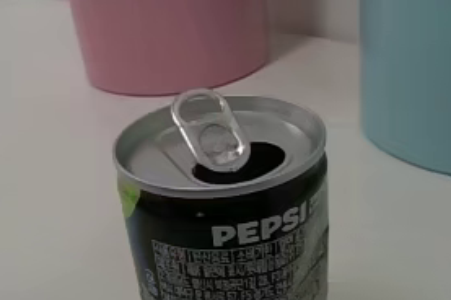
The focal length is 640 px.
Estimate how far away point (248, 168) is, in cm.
15.2
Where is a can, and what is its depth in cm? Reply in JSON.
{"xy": [228, 299], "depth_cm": 15.1}
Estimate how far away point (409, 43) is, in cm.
31.1
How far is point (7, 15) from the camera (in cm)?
74.8
